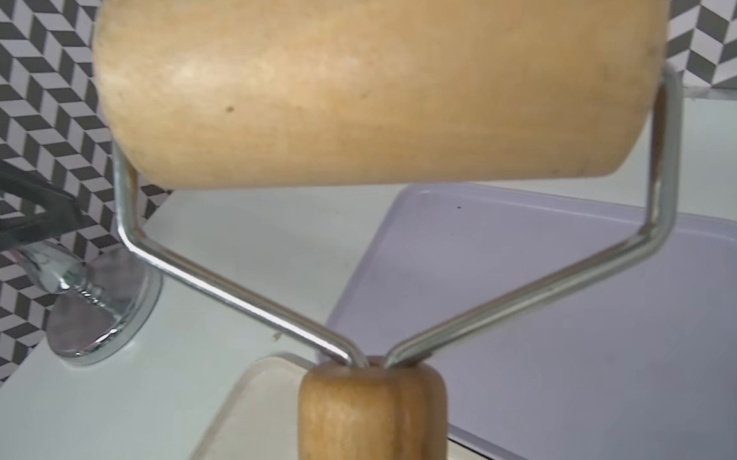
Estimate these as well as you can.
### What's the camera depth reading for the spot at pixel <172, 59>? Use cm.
around 7.2cm

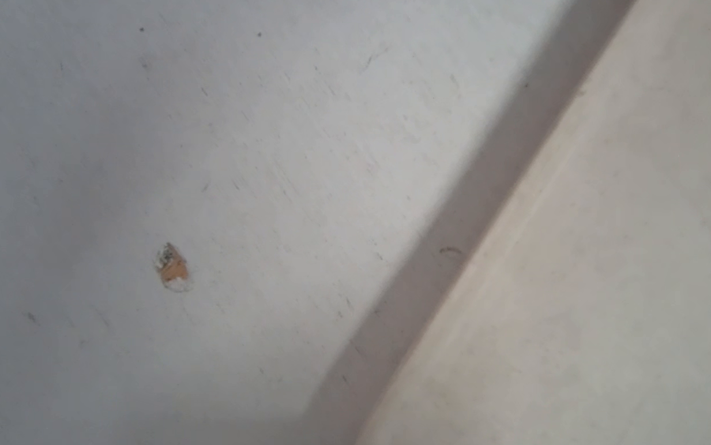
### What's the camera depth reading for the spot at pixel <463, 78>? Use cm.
around 9.7cm

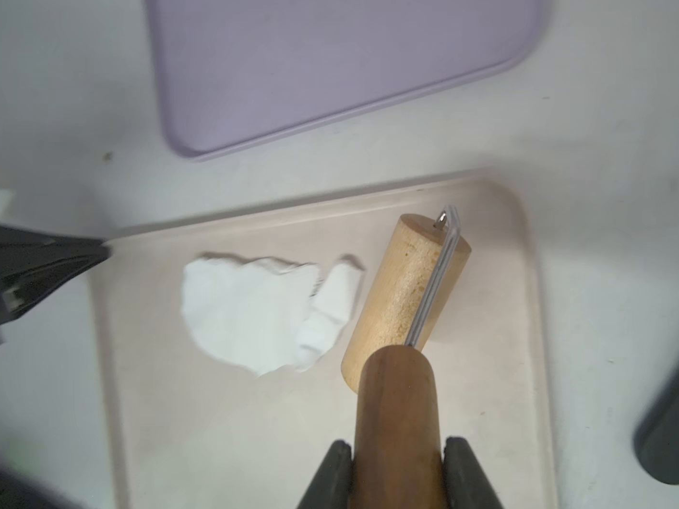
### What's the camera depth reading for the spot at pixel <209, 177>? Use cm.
around 28.8cm

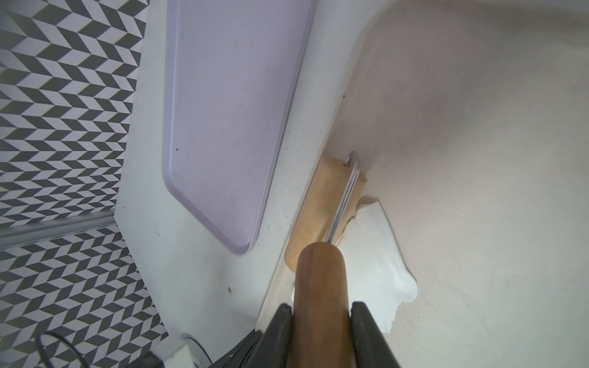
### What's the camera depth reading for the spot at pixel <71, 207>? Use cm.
around 51.1cm

